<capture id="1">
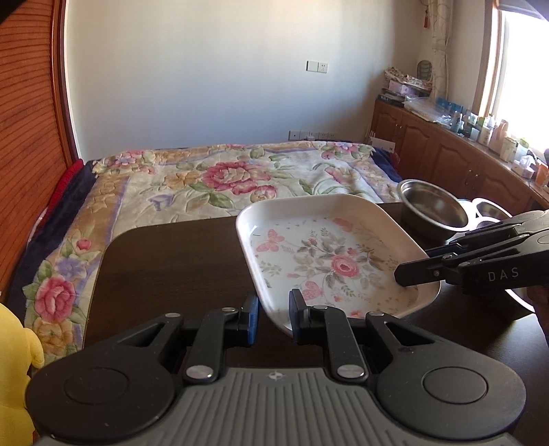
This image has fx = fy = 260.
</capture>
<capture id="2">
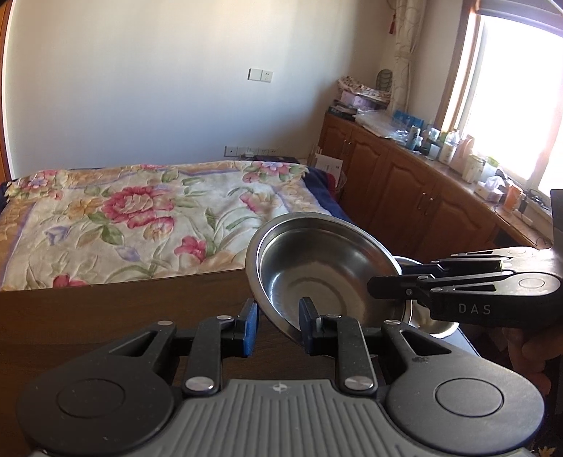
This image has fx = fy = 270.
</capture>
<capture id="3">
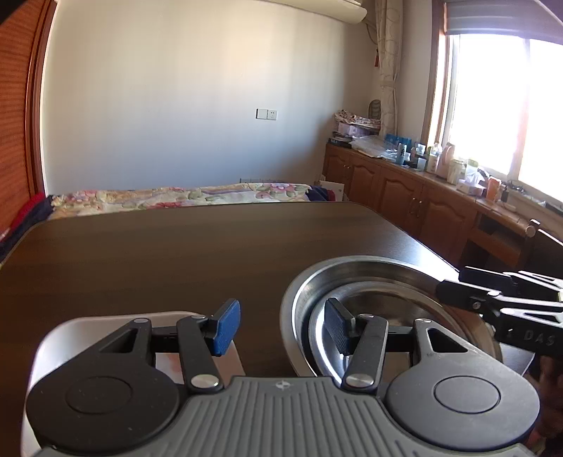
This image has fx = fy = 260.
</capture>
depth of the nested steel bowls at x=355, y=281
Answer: Depth: 21.0 centimetres.
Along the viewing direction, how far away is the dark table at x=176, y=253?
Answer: The depth is 30.1 centimetres.
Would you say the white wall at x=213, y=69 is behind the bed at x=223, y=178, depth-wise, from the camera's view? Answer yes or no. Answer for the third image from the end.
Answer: Yes.
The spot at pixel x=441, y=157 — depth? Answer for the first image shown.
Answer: 134.0 centimetres or so.
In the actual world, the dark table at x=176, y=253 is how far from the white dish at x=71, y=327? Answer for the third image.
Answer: It's about 17.2 centimetres.
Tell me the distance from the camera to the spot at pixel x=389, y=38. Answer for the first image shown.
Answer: Looks like 148.9 centimetres.
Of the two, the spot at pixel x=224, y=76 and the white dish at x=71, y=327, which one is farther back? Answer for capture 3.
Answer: It would be the spot at pixel x=224, y=76.
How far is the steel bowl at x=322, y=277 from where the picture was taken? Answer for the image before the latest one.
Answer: Roughly 21.1 centimetres from the viewpoint.
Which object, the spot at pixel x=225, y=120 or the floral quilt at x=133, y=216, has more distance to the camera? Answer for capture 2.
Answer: The spot at pixel x=225, y=120 is deeper.
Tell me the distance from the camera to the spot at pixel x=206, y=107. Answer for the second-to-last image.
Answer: Close to 166.2 centimetres.
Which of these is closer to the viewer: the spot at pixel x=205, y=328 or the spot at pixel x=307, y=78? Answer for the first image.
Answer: I'd say the spot at pixel x=205, y=328.
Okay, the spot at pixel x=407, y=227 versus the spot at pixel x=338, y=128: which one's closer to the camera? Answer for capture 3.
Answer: Looks like the spot at pixel x=407, y=227.
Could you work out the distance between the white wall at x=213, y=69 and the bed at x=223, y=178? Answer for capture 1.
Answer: I'd say 112.4 centimetres.
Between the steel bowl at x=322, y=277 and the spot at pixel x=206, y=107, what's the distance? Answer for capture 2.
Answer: Just about 177.6 centimetres.
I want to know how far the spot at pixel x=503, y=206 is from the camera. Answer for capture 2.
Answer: It's roughly 99.3 centimetres from the lens.
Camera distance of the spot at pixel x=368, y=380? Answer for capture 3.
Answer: About 5.9 centimetres from the camera.
